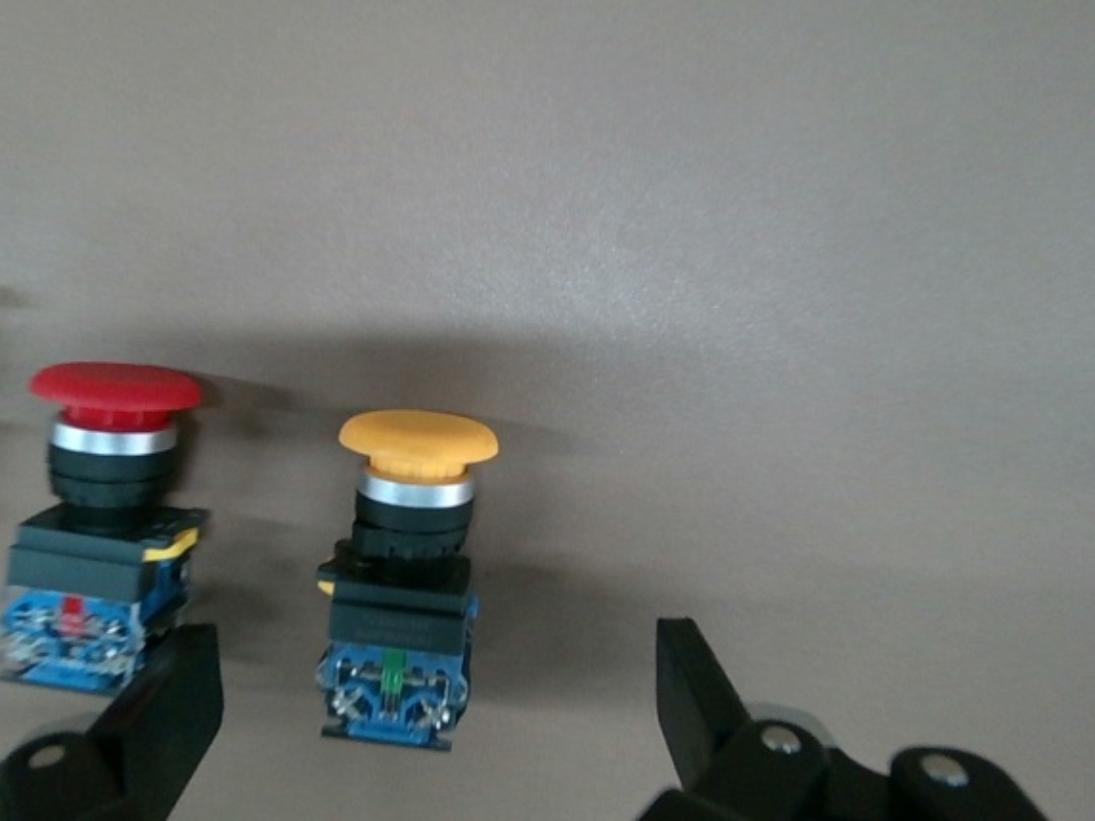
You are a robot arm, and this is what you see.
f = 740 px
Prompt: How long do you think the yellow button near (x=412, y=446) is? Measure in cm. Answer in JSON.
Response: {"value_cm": 3.9}

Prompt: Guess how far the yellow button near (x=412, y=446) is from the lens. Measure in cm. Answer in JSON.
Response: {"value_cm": 17.9}

